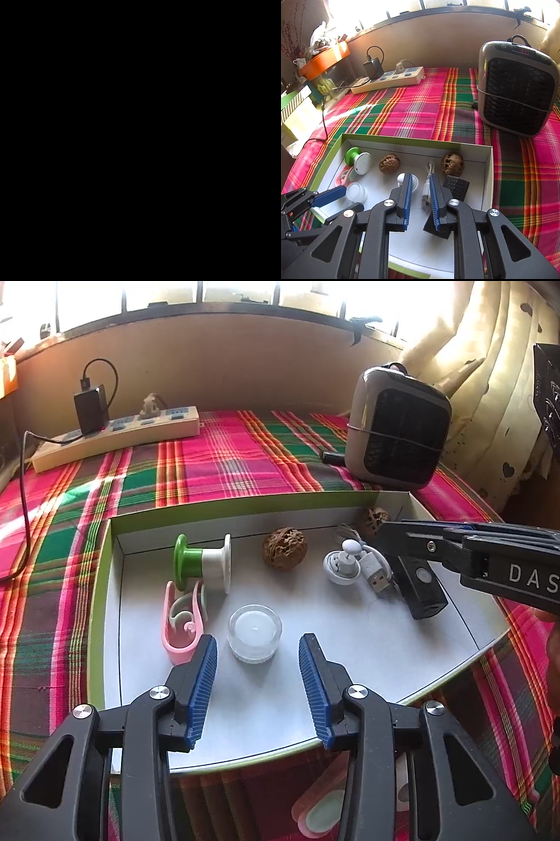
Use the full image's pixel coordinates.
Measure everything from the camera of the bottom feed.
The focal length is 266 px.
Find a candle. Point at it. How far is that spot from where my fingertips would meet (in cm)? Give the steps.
Where the fingertips would meet: at (256, 643), depth ≈ 13.1 cm
Candle: at (255, 632), depth ≈ 12.8 cm
Ahead = object depth - fingertip depth = 12.8 - 13.1 = -0.3 cm
Right of the fingertips ≈ 0.0 cm
Down from the fingertips ≈ -0.6 cm
Total distance = √(ahead² + right² + down²) = √((-0.3)² + 0.0² + (-0.6)²) = 0.7 cm
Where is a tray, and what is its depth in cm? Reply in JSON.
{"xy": [386, 650], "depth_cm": 14.4}
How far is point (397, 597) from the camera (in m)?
0.170
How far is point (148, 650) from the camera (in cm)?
13.4
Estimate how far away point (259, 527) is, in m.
0.190
